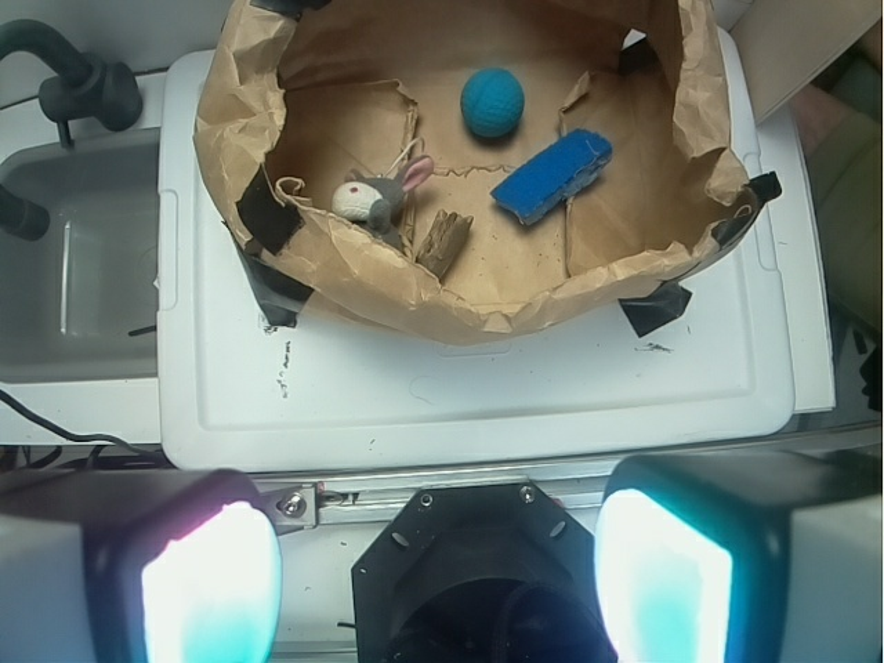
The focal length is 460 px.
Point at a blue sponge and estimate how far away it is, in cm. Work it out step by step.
Pixel: (554, 173)
Opposite edges: (506, 210), (606, 139)
Apparent size = sqrt((606 - 506)^2 + (210 - 139)^2) = 123 px
Real size ≈ 7.2 cm
Distance = focal length * real size / apparent size = 460 * 7.2 / 123 = 26.9 cm
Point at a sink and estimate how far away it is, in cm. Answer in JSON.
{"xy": [69, 261], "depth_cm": 32.0}
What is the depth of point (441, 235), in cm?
28.1
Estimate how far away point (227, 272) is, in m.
0.300
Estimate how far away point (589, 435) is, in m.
0.282
